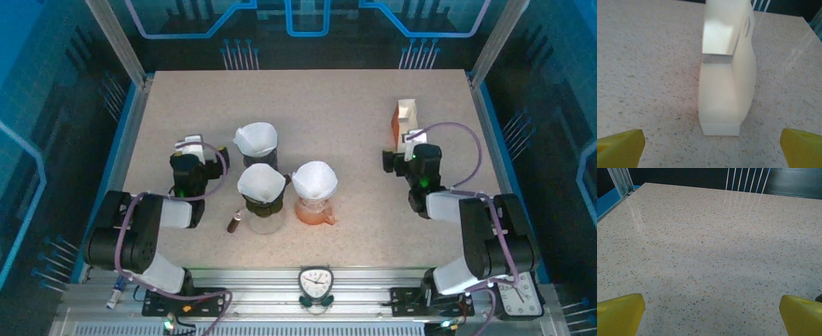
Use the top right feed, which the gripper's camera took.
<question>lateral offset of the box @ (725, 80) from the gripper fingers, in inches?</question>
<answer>Right 0.9 in.</answer>
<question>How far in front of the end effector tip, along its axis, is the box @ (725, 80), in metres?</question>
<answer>~0.136 m.</answer>
